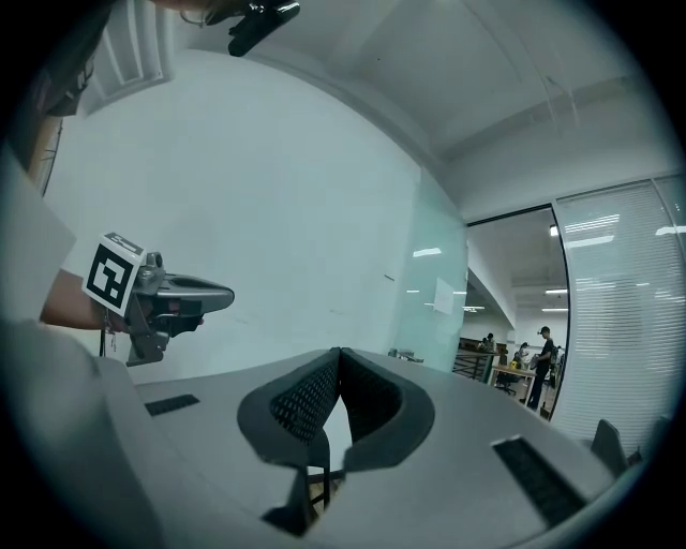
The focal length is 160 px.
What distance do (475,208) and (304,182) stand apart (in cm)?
174.0

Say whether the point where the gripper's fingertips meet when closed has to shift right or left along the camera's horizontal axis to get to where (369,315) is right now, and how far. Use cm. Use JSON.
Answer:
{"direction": "right", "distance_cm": 14.2}

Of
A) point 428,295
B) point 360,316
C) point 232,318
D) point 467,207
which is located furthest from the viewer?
point 467,207

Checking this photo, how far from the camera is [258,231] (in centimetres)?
61.0

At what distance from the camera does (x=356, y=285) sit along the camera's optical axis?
0.82 meters

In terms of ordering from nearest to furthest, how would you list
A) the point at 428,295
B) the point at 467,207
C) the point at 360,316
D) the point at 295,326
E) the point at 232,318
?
the point at 232,318 < the point at 295,326 < the point at 360,316 < the point at 428,295 < the point at 467,207

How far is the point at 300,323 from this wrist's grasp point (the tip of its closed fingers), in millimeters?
612

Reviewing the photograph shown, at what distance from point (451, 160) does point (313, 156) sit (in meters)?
2.15

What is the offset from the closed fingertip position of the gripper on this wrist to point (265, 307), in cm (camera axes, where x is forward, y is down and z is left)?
(49.5, 8.9, 30.9)

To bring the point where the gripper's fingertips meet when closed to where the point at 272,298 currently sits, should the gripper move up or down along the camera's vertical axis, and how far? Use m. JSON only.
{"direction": "down", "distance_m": 0.056}

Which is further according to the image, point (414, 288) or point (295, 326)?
point (414, 288)

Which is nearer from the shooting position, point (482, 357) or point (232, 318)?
point (232, 318)

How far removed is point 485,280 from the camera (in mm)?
2288

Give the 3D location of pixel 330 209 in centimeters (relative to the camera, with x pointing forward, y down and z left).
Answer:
(78.0, -31.2, 6.8)

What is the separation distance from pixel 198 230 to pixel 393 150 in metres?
1.40

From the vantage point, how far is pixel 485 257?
2.27 meters

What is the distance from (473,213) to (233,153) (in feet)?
6.74

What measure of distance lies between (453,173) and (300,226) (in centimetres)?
224.5

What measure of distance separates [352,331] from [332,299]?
0.20 meters

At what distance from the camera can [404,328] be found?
32.95 inches

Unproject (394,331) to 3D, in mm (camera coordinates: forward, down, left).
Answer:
(927, 367, -310)

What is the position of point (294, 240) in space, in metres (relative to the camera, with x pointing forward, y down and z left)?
(0.681, -0.135, 0.218)

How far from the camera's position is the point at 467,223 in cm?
147.4

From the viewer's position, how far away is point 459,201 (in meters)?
1.57

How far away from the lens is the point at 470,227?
151.3 cm

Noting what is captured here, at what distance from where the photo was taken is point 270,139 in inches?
25.15

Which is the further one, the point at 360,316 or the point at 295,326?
the point at 360,316
